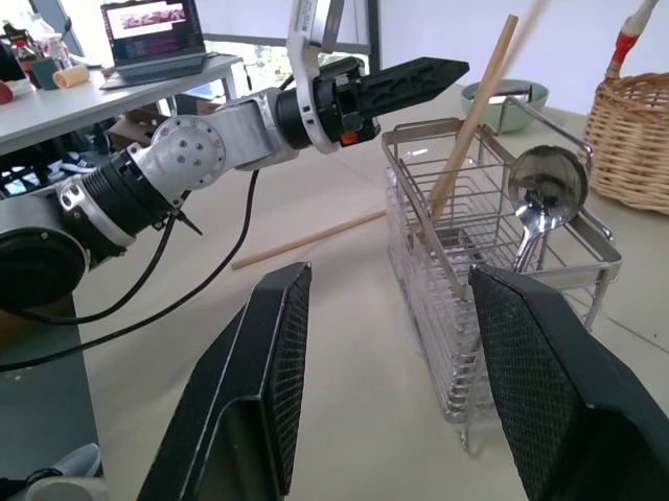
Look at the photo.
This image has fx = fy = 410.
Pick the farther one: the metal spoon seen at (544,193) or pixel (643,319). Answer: pixel (643,319)
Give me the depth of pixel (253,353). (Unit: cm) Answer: 6.5 cm
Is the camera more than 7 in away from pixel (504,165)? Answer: yep
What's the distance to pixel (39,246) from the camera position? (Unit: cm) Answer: 25.8 cm
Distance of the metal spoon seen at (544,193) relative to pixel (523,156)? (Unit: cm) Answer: 2.4 cm
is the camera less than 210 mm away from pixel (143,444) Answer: nope
